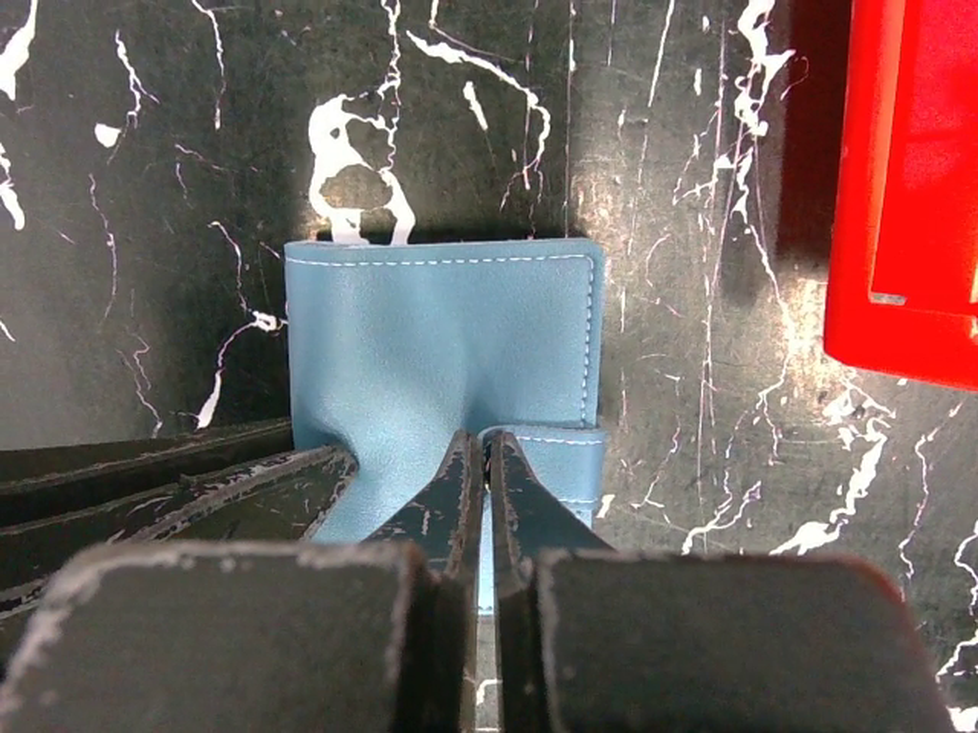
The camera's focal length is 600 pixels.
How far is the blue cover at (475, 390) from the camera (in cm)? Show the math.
Actual size ≈ 7.7 cm
Edges: (293, 391), (597, 390)
Apparent size = √((597 - 293)² + (391 - 390)²) = 304 px
Distance = focal length · actual size / apparent size = 600 · 7.7 / 304 = 15.2 cm
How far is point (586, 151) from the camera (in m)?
0.143
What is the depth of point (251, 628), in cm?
3.2
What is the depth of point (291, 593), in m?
0.033
